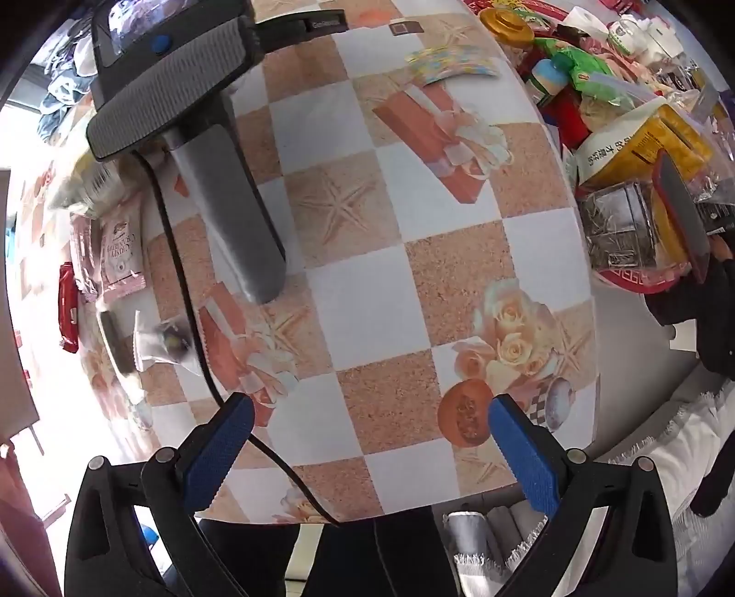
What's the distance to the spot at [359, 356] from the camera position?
7.7 in
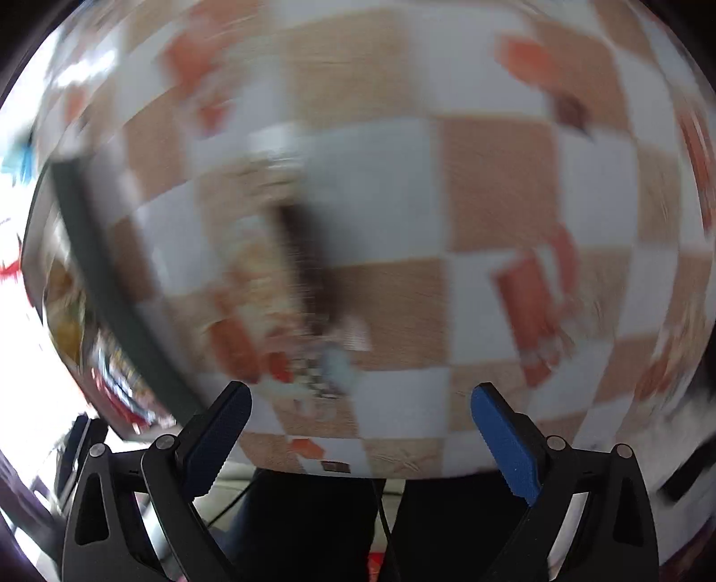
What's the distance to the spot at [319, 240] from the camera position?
4.7 in
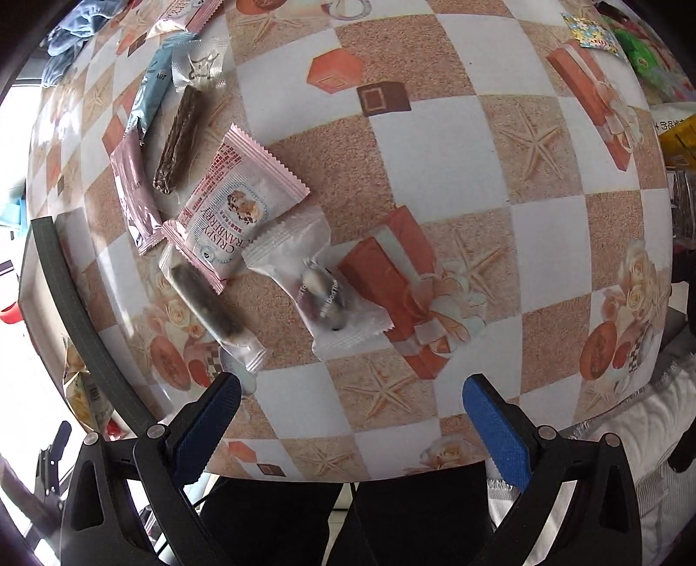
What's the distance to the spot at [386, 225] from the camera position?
5.1 in
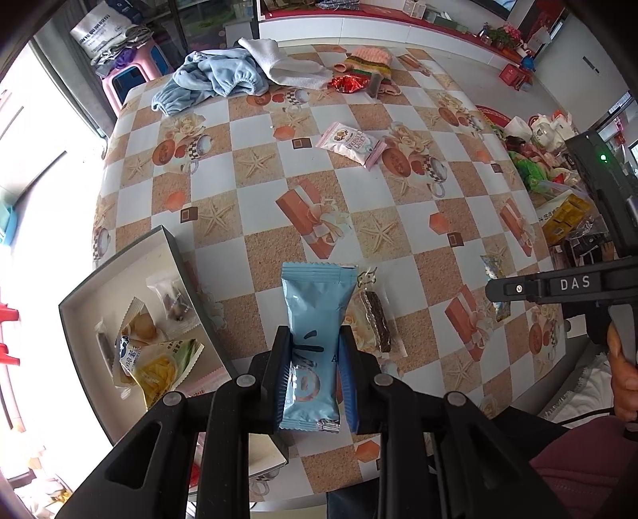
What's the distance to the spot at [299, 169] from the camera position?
11.7 in
